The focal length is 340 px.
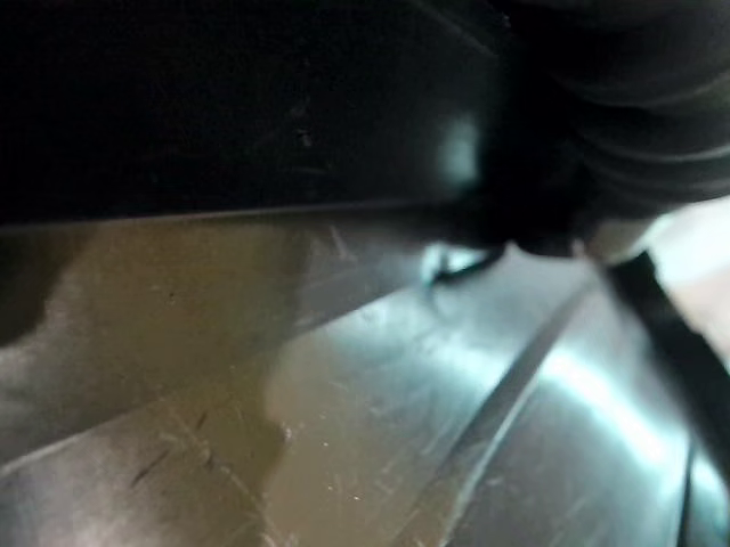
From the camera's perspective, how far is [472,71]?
6.8 cm

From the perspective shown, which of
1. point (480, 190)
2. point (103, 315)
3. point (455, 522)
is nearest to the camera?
point (103, 315)

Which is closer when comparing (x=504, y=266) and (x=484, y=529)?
(x=484, y=529)

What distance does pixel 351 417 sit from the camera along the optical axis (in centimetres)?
6.5

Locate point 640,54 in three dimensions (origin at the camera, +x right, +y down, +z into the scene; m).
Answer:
(0.036, -0.032, 0.047)

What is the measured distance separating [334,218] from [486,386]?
0.06 meters

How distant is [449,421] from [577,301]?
3.45 inches

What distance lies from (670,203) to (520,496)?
7.5cm

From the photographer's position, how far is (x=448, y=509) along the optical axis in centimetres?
7.2

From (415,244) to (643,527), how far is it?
0.12 metres

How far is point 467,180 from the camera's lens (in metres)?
0.09

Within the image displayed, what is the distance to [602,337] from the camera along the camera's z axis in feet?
0.46

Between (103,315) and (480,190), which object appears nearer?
(103,315)

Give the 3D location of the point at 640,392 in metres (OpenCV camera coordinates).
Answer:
(0.102, 0.042, 0.133)

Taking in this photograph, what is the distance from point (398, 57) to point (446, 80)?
0.037 ft

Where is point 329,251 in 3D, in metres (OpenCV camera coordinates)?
(-0.010, -0.007, 0.071)

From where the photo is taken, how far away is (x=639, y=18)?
0.05m

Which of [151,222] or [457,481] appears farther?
[457,481]

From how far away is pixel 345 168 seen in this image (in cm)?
7.0

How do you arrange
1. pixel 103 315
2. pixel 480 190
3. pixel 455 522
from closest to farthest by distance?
pixel 103 315, pixel 455 522, pixel 480 190

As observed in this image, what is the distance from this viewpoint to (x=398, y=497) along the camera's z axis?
0.07 metres

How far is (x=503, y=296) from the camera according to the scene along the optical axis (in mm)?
109
